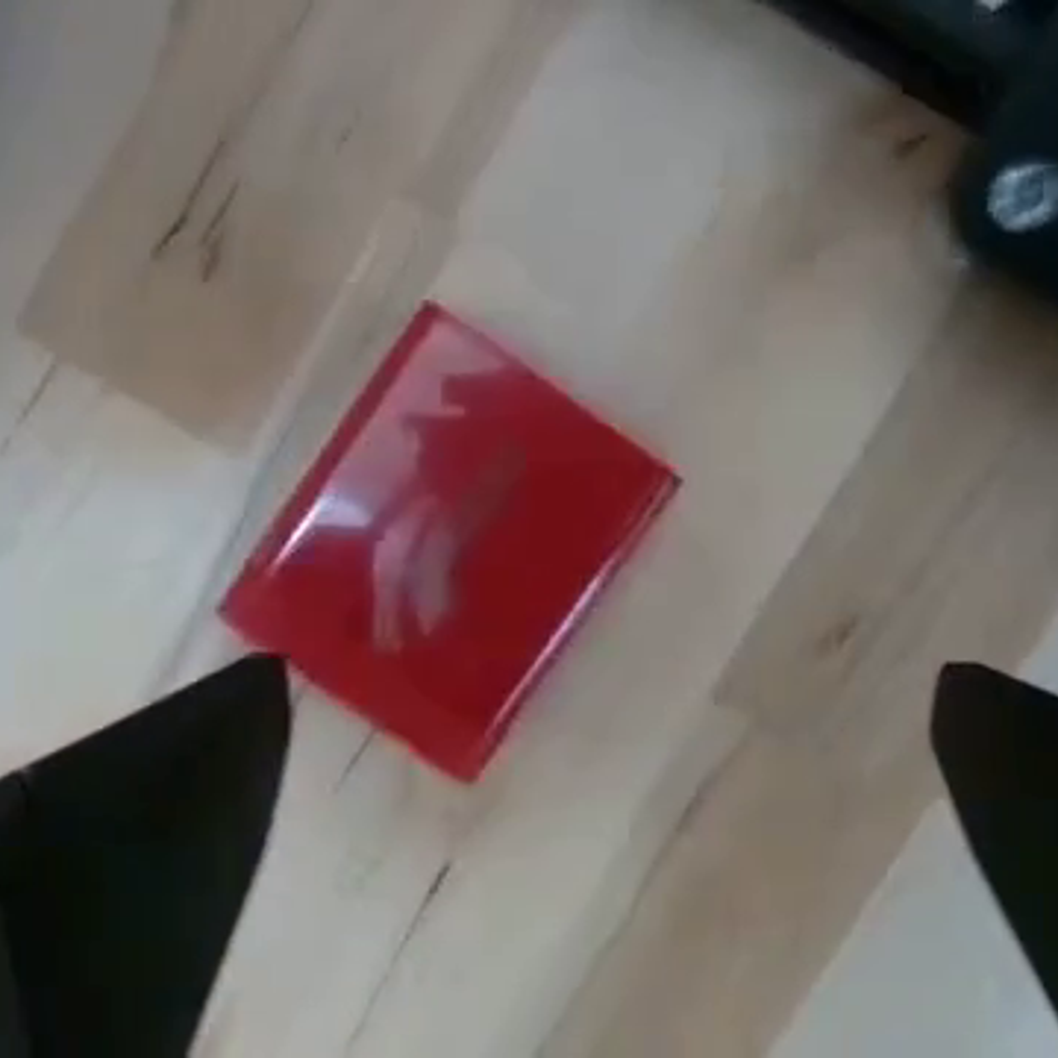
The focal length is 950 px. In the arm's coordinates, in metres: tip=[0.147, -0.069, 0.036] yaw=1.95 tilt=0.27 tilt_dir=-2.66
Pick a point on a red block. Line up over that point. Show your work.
Red block: pixel (454, 545)
Where the gripper would land: (597, 610)
Offset right in the picture ≈ -0.022 m
Offset up in the picture ≈ 0.014 m
Picture right, in the arm's axes = (cos(yaw), sin(yaw)) = (cos(1.95), sin(1.95)) = (-0.370, 0.929)
Picture up, in the arm's axes = (-sin(yaw), cos(yaw)) = (-0.929, -0.370)
Move = offset right × picture right + offset up × picture up = -0.022 × (-0.370, 0.929) + 0.014 × (-0.929, -0.370) = (-0.005, -0.026) m
Goal = tip + move = (0.147, -0.069) + (-0.005, -0.026) = (0.142, -0.095) m
Distance to move = √((-0.005)² + (-0.026)²) = 0.026 m
Lined up before moving (within 0.02 m)? 0.026 ≥ 0.02, so no
